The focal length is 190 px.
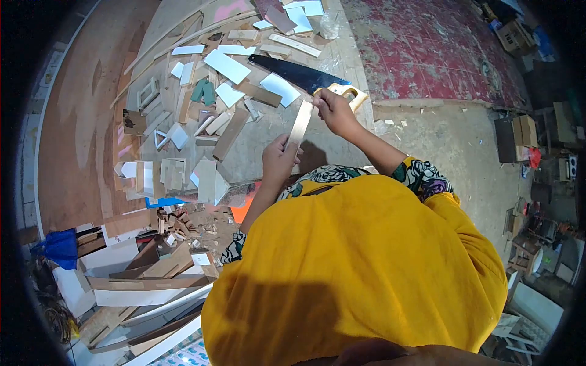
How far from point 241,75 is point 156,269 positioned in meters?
1.432

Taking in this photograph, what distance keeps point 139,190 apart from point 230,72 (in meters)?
0.600

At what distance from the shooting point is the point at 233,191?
0.664 meters

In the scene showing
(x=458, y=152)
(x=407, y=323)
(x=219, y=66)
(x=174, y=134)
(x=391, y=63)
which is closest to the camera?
(x=407, y=323)

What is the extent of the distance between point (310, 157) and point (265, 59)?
1.291 feet

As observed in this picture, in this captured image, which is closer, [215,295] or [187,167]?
[215,295]

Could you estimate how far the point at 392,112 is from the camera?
3.822ft

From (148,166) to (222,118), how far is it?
1.422 feet

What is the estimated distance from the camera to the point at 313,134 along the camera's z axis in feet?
1.817

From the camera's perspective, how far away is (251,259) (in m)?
0.242

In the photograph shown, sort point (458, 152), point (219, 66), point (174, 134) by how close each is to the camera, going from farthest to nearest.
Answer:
point (458, 152) → point (174, 134) → point (219, 66)

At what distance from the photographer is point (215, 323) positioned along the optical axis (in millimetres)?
175

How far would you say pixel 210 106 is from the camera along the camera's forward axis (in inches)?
21.55

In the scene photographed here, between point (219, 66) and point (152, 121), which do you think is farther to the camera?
point (152, 121)

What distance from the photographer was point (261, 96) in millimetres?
538

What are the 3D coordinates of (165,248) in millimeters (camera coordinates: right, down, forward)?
(-1139, 493, 1192)

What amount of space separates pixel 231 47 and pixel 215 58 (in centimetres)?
7.5

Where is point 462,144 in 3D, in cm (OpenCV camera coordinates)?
(139.2, -38.9, 116.3)

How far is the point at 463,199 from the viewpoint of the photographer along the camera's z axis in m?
1.228

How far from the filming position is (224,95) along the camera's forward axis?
21.20 inches

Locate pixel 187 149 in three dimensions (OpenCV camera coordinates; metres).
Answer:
(-0.422, -0.146, 0.581)

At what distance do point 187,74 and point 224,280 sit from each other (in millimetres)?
725

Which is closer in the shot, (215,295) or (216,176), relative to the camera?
(215,295)
